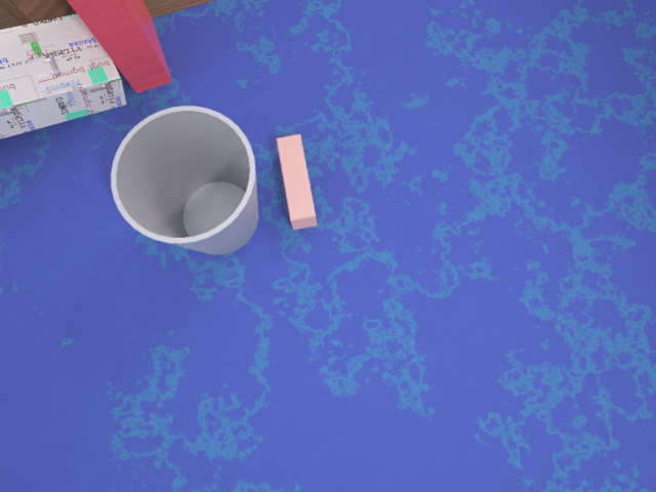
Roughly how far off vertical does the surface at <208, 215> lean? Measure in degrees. ~90°
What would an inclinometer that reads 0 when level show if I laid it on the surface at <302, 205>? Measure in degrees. ~0°
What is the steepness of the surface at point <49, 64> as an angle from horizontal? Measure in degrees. ~16°
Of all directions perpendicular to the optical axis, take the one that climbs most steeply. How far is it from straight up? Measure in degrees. ~78°
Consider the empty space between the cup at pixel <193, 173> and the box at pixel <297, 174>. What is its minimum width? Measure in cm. ~2.0 centimeters
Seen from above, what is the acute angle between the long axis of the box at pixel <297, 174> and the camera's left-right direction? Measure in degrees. ~80°
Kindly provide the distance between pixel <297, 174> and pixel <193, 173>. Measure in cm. ~7.4 centimeters
